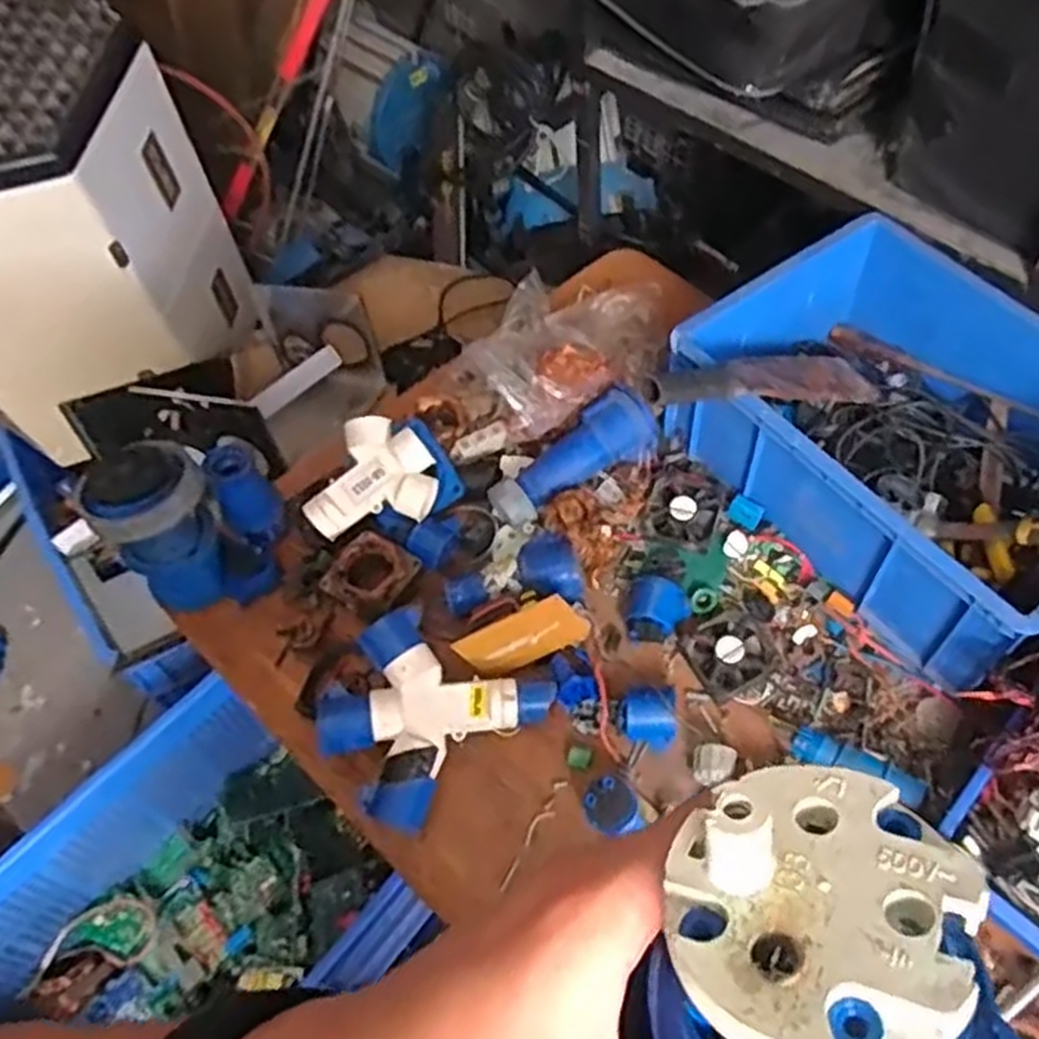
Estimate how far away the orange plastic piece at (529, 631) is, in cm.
86.5
